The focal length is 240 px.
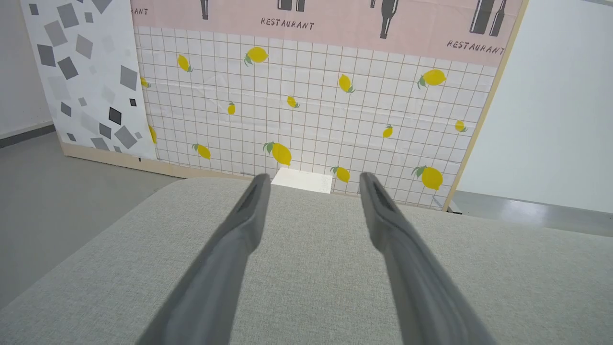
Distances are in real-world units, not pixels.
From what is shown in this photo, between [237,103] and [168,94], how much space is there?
28.8cm

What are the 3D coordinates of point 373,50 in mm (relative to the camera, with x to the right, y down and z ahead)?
(220, -366, 750)

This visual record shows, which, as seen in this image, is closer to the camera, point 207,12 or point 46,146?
point 207,12

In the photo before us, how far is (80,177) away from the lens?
3.415ft

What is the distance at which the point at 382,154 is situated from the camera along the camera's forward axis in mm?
889

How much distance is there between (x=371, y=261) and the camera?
0.283 metres

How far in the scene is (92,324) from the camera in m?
0.197

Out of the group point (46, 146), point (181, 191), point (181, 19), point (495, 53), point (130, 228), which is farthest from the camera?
point (46, 146)

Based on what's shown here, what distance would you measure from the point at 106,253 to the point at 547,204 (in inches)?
64.06

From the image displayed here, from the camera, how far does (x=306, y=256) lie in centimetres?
28.5

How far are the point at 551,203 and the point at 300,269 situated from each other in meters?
1.441

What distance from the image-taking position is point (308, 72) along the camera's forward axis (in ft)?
2.639

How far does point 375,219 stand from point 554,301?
0.338 meters

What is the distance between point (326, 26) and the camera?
0.738m

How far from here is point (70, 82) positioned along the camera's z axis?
3.138ft

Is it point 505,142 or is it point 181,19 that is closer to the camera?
point 181,19

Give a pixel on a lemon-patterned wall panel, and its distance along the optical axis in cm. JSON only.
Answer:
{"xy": [311, 95], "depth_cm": 83.7}

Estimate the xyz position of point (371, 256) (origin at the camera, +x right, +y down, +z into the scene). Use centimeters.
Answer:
(8.3, 11.7, 29.2)
